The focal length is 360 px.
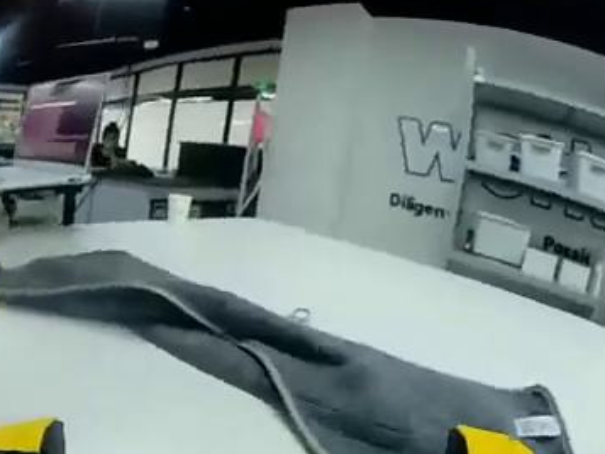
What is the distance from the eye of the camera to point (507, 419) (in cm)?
29.0

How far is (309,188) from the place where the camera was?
121.41 inches

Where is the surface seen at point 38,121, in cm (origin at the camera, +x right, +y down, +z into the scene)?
(-67.3, -30.5, 72.7)

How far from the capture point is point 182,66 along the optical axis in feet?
14.987

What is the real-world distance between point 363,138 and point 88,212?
7.410ft

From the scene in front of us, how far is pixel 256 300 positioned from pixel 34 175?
22.61 inches

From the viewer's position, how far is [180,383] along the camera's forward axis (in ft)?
0.914

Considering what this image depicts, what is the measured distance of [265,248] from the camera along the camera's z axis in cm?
91.4

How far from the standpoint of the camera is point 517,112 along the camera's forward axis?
230.5 cm

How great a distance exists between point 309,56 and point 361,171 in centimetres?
114.2

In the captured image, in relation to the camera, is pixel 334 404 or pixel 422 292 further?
pixel 422 292

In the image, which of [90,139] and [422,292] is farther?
[422,292]

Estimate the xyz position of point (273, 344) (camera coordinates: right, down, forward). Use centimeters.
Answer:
(-2.7, 11.6, 34.2)

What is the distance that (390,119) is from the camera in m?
2.827

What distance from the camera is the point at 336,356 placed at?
13.24 inches

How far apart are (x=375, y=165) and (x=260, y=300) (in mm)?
2539

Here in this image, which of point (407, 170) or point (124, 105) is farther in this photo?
point (124, 105)

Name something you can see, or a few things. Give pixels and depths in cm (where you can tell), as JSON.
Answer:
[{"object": "towel", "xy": [360, 397], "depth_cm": 28.9}, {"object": "small white label", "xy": [534, 429]}]
